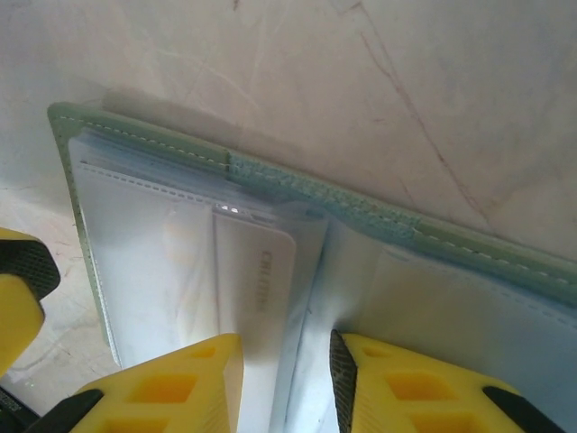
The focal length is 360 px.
> Please compute the straight-line distance between the point at (x=18, y=153) and the pale credit card located at (x=257, y=279). [centimetres]
11.6 cm
> How much more distant from the viewpoint is the point at (x=18, y=153) than the point at (x=432, y=320) in centimetres?
6.1 cm
> Camera-to-point at (x=92, y=50) range in centimetres?
9.2 cm
> distance the point at (x=391, y=367) and the point at (x=92, y=50)
[centimetres]
10.6 cm
> How far off is the point at (x=432, y=320) from the point at (x=540, y=382) in centimetres?
2.2 cm
